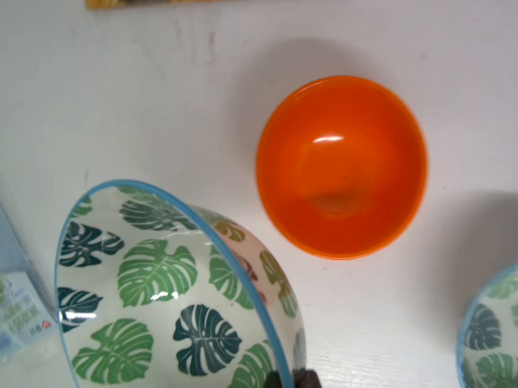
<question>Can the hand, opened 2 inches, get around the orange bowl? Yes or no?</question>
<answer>no</answer>
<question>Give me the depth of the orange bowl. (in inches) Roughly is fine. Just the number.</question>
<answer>10</answer>
